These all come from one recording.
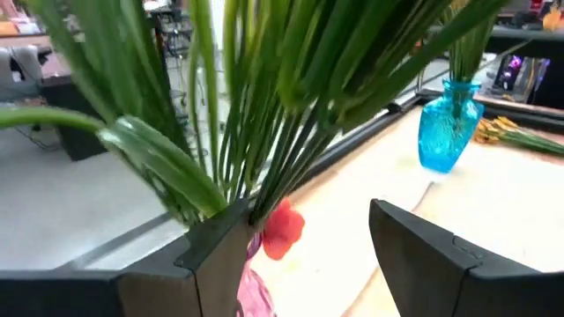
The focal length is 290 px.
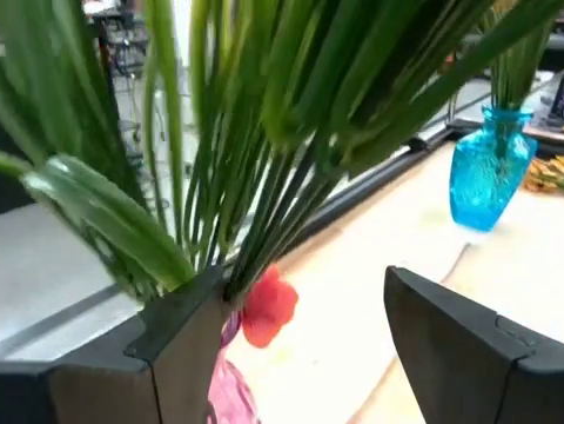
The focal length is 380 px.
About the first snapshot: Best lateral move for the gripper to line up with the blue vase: right.
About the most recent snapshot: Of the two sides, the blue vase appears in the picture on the right.
